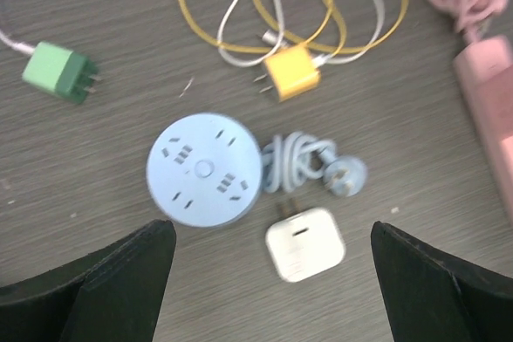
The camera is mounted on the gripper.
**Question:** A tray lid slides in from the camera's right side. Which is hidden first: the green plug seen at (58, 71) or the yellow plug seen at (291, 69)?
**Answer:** The yellow plug

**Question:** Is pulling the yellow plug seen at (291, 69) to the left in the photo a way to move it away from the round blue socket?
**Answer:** No

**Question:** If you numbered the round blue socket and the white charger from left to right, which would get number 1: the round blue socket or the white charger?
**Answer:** The round blue socket

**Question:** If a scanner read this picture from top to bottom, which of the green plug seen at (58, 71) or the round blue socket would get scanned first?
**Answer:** The green plug

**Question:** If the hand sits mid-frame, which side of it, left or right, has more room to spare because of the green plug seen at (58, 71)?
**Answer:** Right

